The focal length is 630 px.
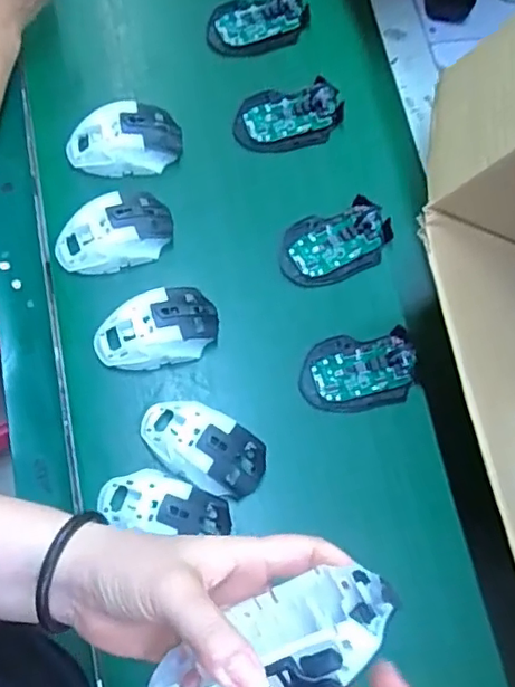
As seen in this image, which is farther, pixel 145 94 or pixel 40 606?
pixel 145 94

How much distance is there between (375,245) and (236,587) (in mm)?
452

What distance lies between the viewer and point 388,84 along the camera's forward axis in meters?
0.773

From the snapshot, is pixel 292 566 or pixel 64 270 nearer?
pixel 292 566

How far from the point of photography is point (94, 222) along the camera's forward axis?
2.026ft

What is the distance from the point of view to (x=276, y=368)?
1.991 ft

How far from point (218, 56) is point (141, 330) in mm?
362

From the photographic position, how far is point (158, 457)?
0.550m

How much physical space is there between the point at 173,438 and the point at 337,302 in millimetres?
218

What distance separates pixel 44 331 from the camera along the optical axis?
60.6 cm

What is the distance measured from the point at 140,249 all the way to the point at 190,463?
221 mm

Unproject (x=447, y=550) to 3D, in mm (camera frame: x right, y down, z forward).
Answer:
(175, 193, 578)

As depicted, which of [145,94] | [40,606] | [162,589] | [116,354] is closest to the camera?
[162,589]

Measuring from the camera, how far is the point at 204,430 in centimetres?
54.1

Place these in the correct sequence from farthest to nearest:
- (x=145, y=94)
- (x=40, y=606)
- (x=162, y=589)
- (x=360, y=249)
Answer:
(x=145, y=94), (x=360, y=249), (x=40, y=606), (x=162, y=589)

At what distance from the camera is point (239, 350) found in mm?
613

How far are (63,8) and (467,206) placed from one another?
53.4cm

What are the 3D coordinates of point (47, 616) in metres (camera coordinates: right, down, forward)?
(-0.101, 0.131, 0.281)

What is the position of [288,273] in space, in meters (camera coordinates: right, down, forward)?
(0.029, -0.065, 0.654)

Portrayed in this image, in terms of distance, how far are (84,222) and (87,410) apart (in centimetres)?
18.1

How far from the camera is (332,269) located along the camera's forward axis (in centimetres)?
66.1

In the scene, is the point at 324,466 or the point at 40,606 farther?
the point at 324,466

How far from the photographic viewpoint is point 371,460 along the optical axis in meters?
0.601
